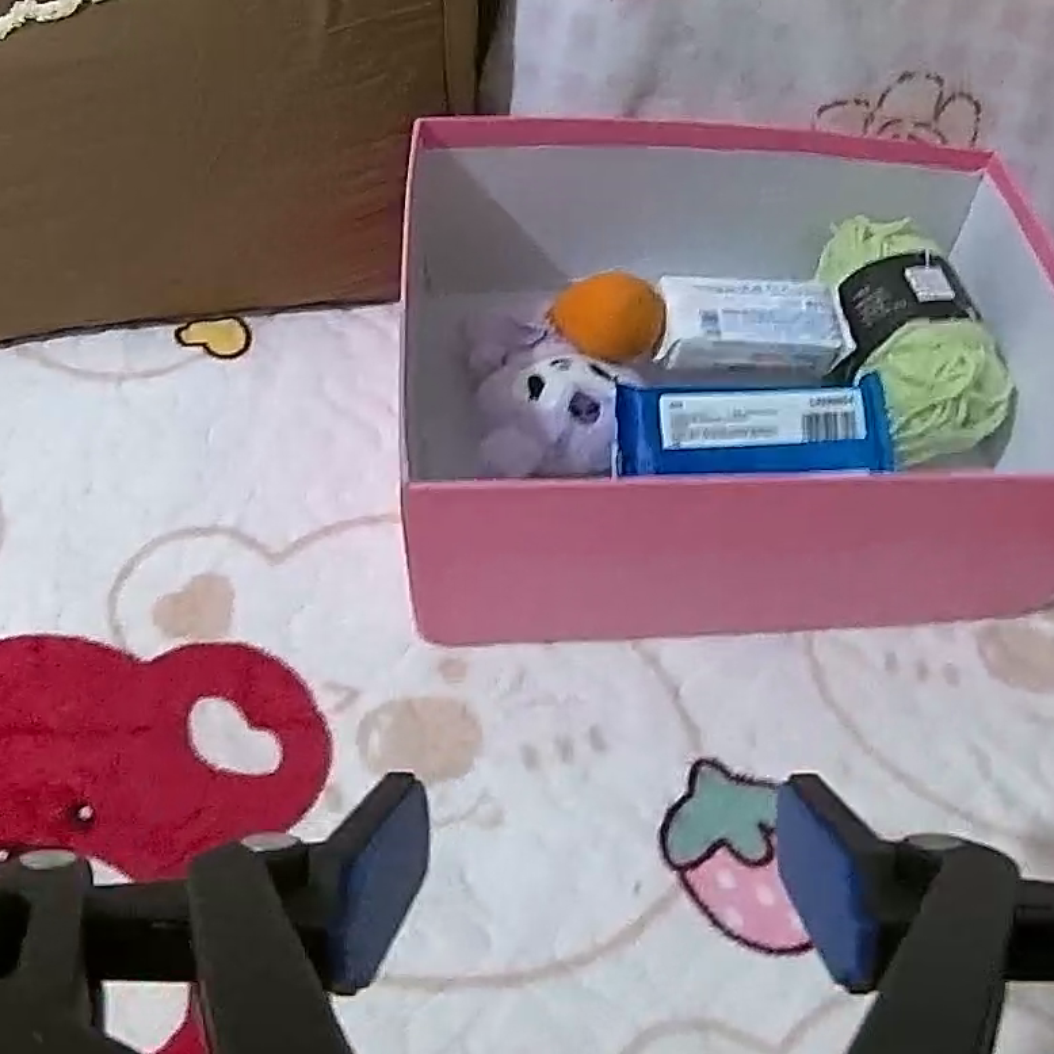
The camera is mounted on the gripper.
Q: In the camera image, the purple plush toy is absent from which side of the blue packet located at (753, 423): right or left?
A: right
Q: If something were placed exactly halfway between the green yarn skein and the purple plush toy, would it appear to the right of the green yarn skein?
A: no
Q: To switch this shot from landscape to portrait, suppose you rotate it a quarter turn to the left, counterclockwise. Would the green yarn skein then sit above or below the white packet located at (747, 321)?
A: above
